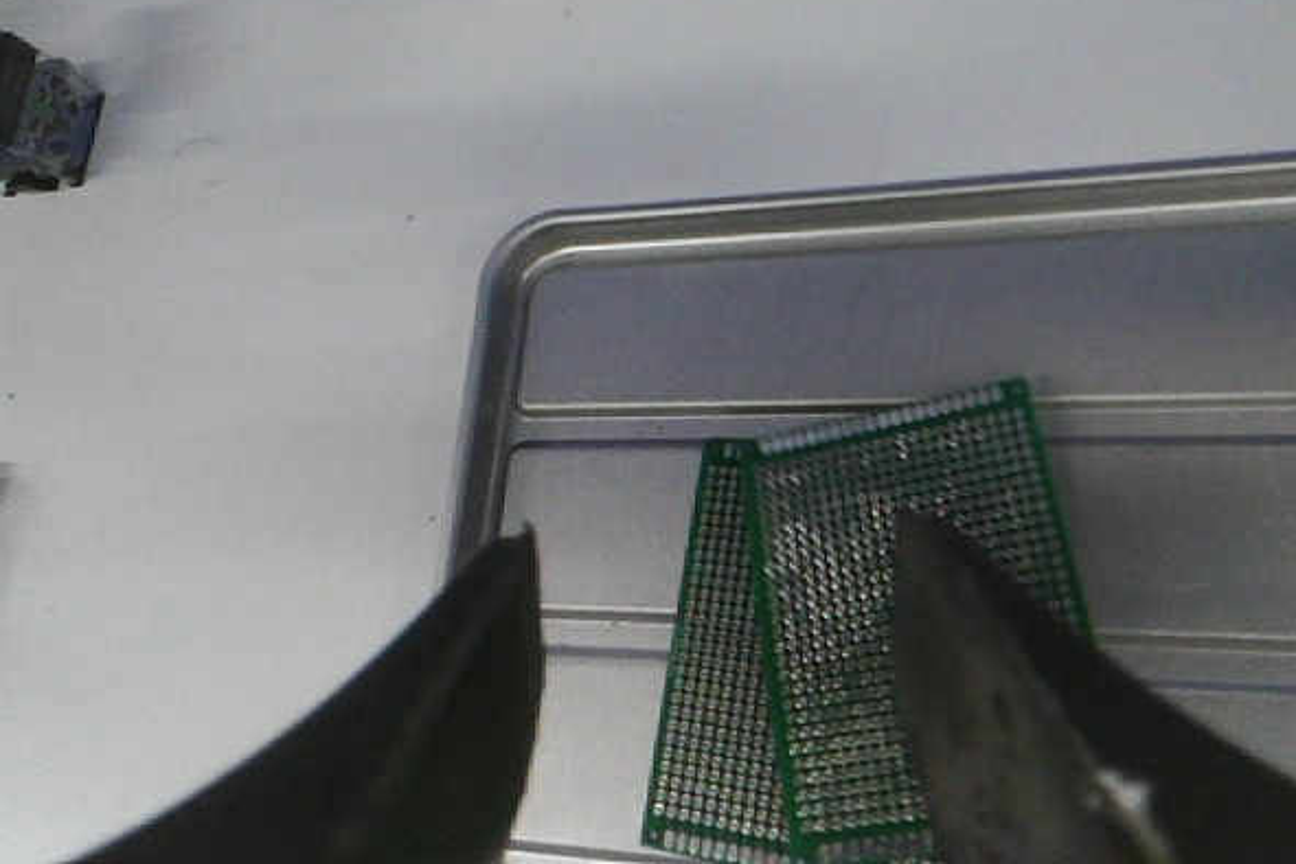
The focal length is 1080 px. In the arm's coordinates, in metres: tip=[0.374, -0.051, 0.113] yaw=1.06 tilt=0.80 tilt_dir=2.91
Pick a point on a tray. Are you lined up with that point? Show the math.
Tray: at (1200, 314)
Spot straight below the gripper: (870, 681)
Gap right in the image: about 0.071 m
Gap up in the image: about 0.067 m
Image right, in the arm's axes = (cos(yaw), sin(yaw)) = (cos(1.06), sin(1.06)) = (0.489, 0.872)
Image up, in the arm's axes = (-sin(yaw), cos(yaw)) = (-0.872, 0.489)
Move = gap right * image right + gap up * image up = 0.071 * (0.489, 0.872) + 0.067 * (-0.872, 0.489) = (-0.024, 0.095) m
New position = tip + move = (0.374, -0.051) + (-0.024, 0.095) = (0.350, 0.044) m
Length of the move = sqrt((-0.024)^2 + 0.095^2) = 0.098 m
Lined up (within 0.02 m)? 0.098 >= 0.02, so no
